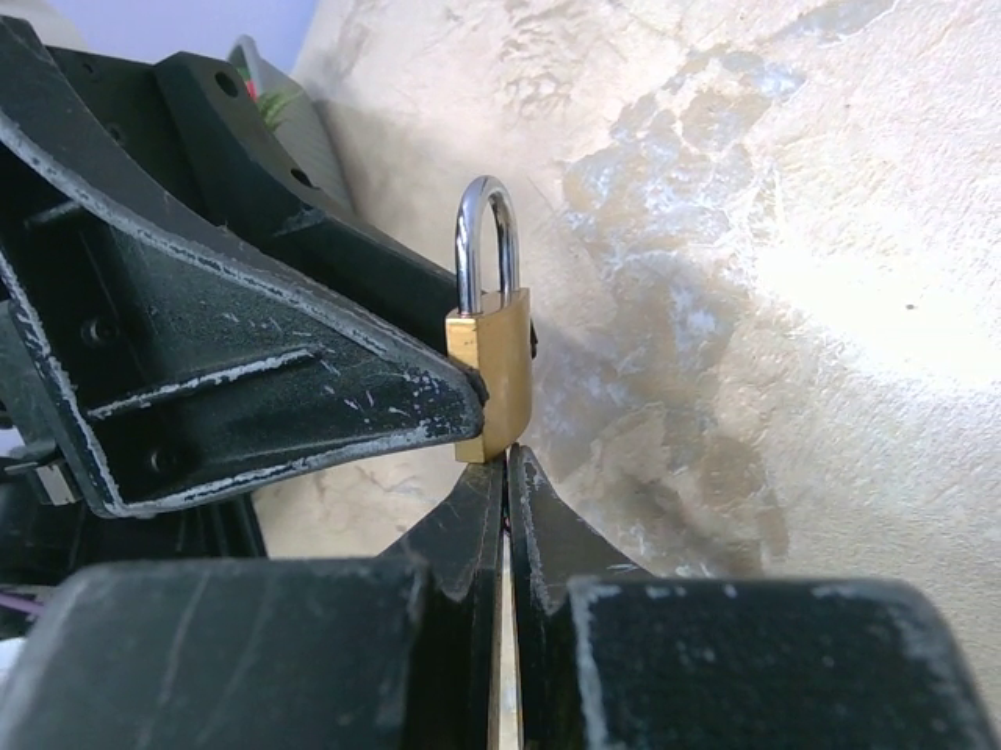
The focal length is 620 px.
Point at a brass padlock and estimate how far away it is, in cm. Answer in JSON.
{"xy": [488, 328], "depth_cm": 12.2}
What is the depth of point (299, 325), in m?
0.122
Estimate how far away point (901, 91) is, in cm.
14.4
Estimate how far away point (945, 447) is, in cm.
12.2
